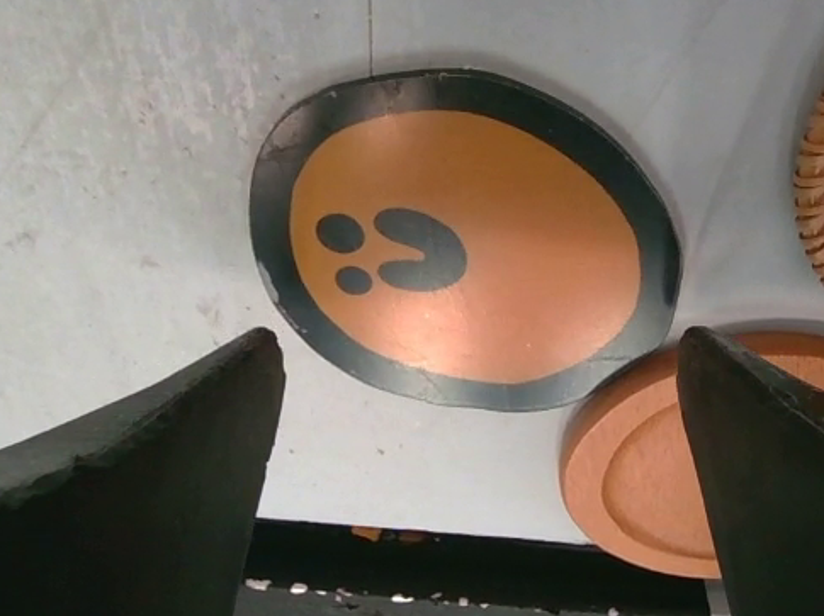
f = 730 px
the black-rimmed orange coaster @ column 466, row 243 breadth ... 8.7cm
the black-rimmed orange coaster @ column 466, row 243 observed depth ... 14.9cm
